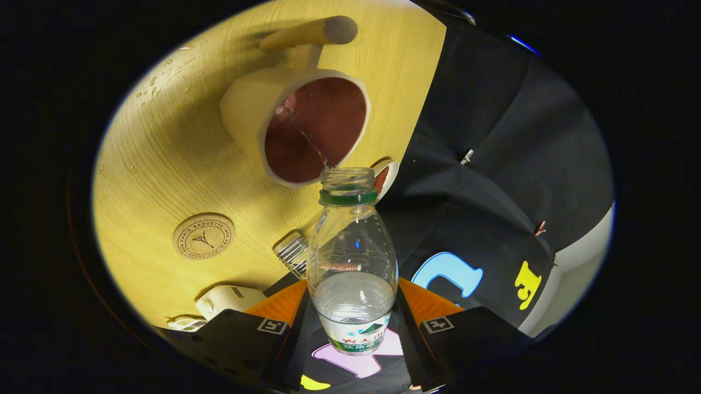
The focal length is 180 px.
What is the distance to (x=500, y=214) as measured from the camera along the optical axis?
0.789 metres

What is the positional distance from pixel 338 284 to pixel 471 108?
1.023 m

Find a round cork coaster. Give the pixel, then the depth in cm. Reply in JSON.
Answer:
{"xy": [203, 236], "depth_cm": 17.7}

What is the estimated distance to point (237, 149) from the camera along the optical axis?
0.157m

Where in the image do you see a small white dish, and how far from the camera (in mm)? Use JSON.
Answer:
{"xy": [389, 179], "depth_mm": 638}

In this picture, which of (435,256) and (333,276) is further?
(435,256)

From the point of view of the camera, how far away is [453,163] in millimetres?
892

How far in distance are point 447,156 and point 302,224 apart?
0.889m

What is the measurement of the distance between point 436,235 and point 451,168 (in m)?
0.480

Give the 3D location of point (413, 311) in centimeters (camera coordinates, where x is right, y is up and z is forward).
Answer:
(3.5, -7.5, 8.6)

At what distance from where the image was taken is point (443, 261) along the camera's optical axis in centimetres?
62.9

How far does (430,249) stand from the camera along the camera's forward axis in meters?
0.660

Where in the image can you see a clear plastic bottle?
(351, 257)

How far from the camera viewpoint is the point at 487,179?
815mm

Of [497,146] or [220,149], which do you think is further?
[497,146]

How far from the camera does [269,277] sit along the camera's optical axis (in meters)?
0.498

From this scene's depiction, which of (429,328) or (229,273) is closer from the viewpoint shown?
(429,328)

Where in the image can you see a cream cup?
(298,123)

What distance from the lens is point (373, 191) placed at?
10.1 cm

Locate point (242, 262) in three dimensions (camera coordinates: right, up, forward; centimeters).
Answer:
(-23.9, -14.1, 30.6)

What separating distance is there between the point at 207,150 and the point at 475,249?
3.047ft

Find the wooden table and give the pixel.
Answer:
(159, 158)
